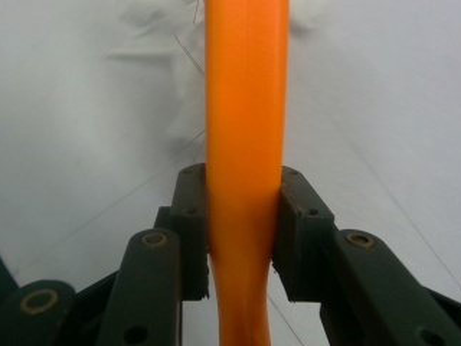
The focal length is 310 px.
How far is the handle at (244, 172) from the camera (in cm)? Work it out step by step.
Physical span ≈ 2.1 cm
Edge pixels: (206, 172), (281, 172)
Span in the image = 281 − 206 = 75 px
Depth = focal length × physical span ÷ span in the image = 310 × 2.1 ÷ 75 = 8.7 cm
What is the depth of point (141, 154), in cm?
17.8
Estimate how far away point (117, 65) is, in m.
0.18
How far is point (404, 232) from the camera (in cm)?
17.9
